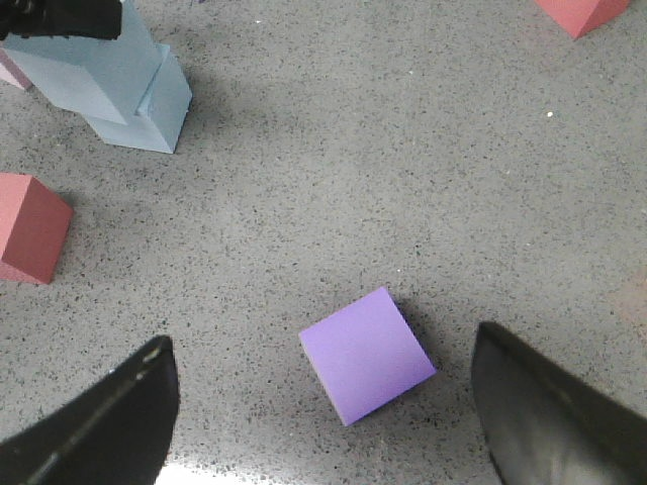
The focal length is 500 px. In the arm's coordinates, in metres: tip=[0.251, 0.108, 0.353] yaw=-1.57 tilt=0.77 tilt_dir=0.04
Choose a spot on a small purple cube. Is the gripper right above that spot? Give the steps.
Small purple cube: at (367, 358)
Spot straight below the gripper: (345, 415)
Offset right in the picture ≈ 0.013 m
Offset up in the picture ≈ 0.031 m
Picture right, in the arm's axes = (cos(yaw), sin(yaw)) = (cos(-1.57), sin(-1.57)) = (0.001, -1.000)
Picture up, in the arm's axes = (-sin(yaw), cos(yaw)) = (1.000, 0.001)
Move = offset right · picture right + offset up · picture up = 0.013 · (0.001, -1.000) + 0.031 · (1.000, 0.001) = (0.031, -0.013) m
Target = tip + move = (0.251, 0.108) + (0.031, -0.013) = (0.282, 0.095) m
Distance to move = √(0.031² + (-0.013)²) = 0.034 m
Lined up (within 0.02 m)? 0.034 ≥ 0.02, so no
